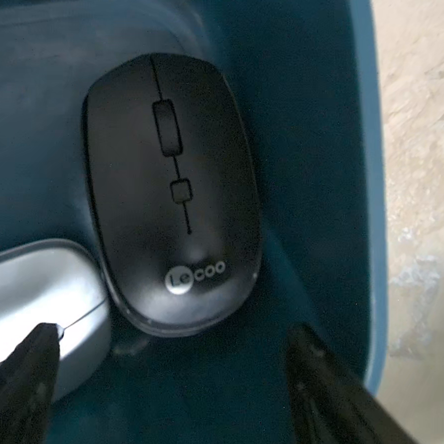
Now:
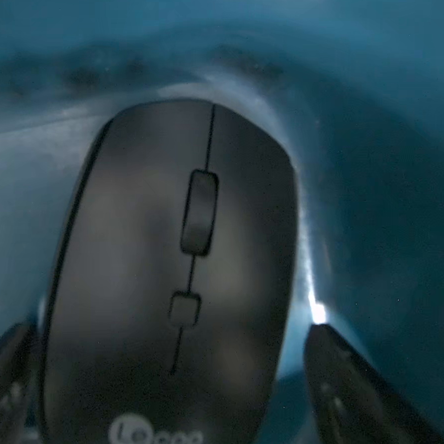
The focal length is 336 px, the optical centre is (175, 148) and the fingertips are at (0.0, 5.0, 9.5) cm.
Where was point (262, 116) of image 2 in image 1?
[175, 23]
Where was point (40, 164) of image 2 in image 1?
[10, 58]
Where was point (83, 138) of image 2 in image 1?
[36, 35]
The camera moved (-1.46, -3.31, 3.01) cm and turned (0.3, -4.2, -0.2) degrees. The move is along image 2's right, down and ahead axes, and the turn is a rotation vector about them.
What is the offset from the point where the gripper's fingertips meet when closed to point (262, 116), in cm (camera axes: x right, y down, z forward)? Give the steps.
In image 1: (175, 23)
Lens distortion: small, but non-square pixels can throw off triangulation
Depth by eye ≈ 9.1 cm
Right of the camera = (x - centre x) · depth / focal length = (262 - 175) · 9.1 / 336 = 2.4 cm
Down from the camera = (y - centre y) · depth / focal length = (116 - 148) · 9.1 / 336 = -0.9 cm
Offset = (right, down, depth) - fingertips = (2.4, -0.9, 9.1) - (0.0, 5.0, 9.5) = (2.4, -5.9, -0.4) cm
Between the fingers? no
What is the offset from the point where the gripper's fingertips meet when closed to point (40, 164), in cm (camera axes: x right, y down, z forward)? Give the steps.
In image 1: (10, 58)
Lens distortion: small, but non-square pixels can throw off triangulation
Depth by eye ≈ 8.5 cm
Right of the camera = (x - centre x) · depth / focal length = (40 - 175) · 8.5 / 336 = -3.4 cm
Down from the camera = (y - centre y) · depth / focal length = (164 - 148) · 8.5 / 336 = 0.4 cm
Offset = (right, down, depth) - fingertips = (-3.4, 0.4, 8.5) - (0.0, 5.0, 9.5) = (-3.4, -4.6, -1.0) cm
Between the fingers? no
